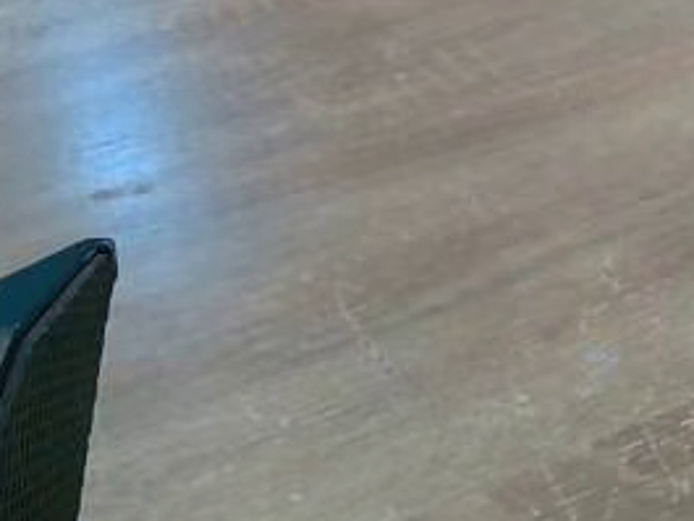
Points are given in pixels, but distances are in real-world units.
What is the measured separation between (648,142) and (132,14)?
0.949 feet

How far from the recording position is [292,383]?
308mm

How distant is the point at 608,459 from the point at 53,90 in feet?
1.03

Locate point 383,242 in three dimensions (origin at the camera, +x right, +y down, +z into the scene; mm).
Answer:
(12, -7, 359)

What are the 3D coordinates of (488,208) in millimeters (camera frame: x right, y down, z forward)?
(49, -19, 369)

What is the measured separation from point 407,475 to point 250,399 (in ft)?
0.17

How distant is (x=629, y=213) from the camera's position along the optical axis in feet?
1.17

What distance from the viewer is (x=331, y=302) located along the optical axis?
336mm

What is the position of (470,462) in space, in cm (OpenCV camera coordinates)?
(3.1, 5.1, 27.9)

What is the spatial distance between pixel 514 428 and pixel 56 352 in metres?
0.21

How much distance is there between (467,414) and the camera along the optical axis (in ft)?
0.96

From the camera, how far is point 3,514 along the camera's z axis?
7.9 cm

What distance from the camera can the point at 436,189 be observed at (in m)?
0.38

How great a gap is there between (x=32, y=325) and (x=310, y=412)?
21.3 cm

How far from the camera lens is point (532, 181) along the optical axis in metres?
0.38

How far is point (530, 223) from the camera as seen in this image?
14.13 inches

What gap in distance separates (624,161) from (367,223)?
9.7 centimetres

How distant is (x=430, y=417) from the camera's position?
0.962 feet
